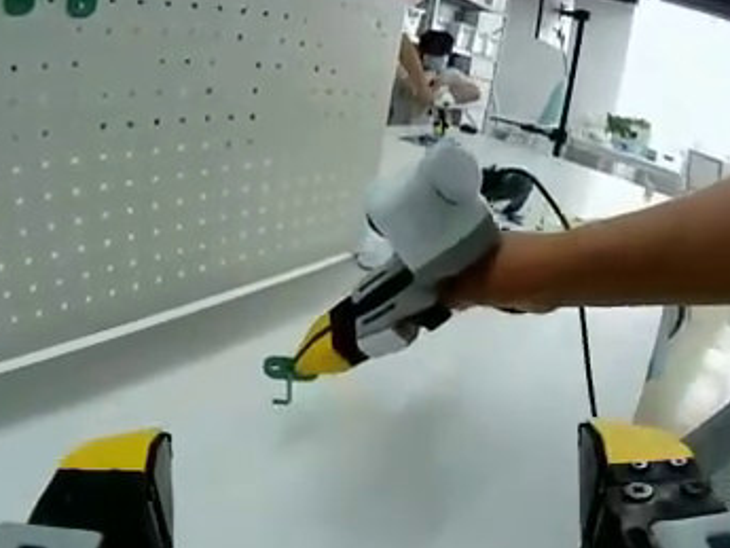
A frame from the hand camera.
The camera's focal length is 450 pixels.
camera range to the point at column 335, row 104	19 inches.
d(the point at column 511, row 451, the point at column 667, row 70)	222 inches.
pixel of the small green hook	column 280, row 373
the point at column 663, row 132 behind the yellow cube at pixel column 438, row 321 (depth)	Yellow cube not visible.
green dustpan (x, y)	Not in view.
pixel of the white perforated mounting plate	column 83, row 130
